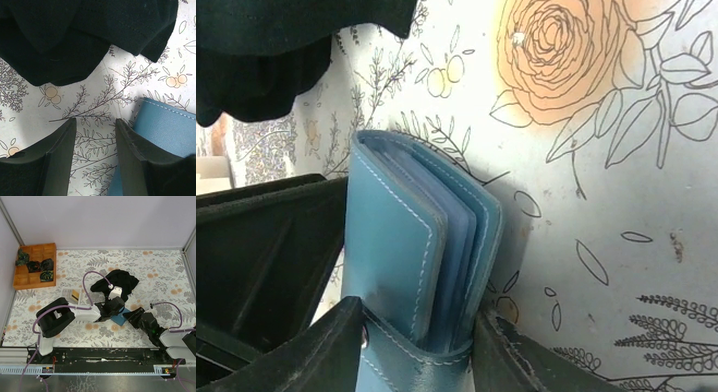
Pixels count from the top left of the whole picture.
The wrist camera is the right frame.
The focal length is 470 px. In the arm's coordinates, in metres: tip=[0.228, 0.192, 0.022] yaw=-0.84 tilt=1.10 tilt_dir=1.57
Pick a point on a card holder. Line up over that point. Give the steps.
Card holder: at (398, 236)
Spot straight below the gripper: (414, 310)
Gap right in the picture ≈ 0.003 m
Gap up in the picture ≈ 0.026 m
Picture right, in the arm's axes = (cos(yaw), sin(yaw)) = (cos(-0.84), sin(-0.84)) = (0.667, -0.745)
Picture up, in the arm's axes = (-sin(yaw), cos(yaw)) = (0.745, 0.667)
Move = gap right * picture right + gap up * picture up = 0.003 * (0.667, -0.745) + 0.026 * (0.745, 0.667) = (0.021, 0.015) m
Goal = tip + move = (0.228, 0.192) + (0.021, 0.015) = (0.249, 0.207) m
Distance to move = sqrt(0.021^2 + 0.015^2) = 0.026 m
Lined up before the move (within 0.02 m)? 0.026 >= 0.02, so no
